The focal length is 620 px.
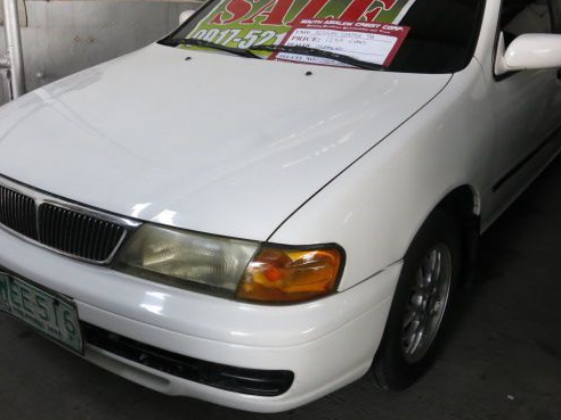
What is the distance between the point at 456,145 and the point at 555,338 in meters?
0.98

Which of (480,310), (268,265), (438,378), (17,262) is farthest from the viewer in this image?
(480,310)

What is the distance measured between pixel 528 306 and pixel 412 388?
809 mm

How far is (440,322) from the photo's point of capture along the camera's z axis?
219cm

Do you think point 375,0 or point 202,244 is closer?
point 202,244

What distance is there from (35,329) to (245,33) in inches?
55.8

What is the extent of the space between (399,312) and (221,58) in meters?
1.26

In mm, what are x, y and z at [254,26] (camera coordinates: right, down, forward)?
(-106, -761, 2533)

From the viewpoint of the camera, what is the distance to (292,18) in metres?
2.47

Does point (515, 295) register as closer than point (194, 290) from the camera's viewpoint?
No

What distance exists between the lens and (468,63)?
2.14m

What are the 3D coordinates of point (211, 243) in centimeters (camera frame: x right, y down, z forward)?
(-17, 8, 149)

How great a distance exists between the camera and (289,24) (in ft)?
8.06

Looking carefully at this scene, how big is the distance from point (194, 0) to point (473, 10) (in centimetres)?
256

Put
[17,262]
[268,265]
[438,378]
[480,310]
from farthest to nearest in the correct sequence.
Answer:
[480,310]
[438,378]
[17,262]
[268,265]

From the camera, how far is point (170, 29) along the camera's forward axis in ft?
13.5

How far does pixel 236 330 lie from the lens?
1.45 metres

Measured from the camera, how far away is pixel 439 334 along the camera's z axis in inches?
87.1

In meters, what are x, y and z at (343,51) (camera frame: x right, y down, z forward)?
(0.24, -0.59, 2.28)

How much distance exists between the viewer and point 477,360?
7.45ft

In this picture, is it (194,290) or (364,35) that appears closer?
(194,290)

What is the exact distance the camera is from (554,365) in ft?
7.40

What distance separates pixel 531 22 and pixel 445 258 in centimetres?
124
